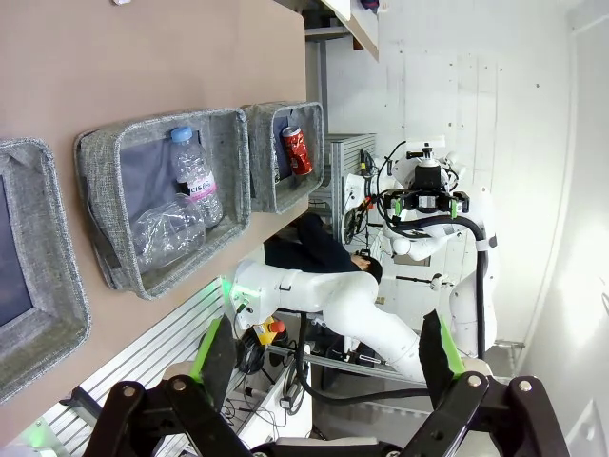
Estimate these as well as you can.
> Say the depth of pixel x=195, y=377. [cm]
The depth is 10.2 centimetres.
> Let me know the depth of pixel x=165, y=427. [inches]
The depth is 3.6 inches.
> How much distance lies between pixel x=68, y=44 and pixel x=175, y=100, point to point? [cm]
Around 21.6 centimetres, point to point.
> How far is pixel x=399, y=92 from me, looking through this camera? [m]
3.232 metres or so.
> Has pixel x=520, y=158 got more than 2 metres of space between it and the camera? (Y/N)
Y.
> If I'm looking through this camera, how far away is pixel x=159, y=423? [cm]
I'd estimate 9.1 centimetres.
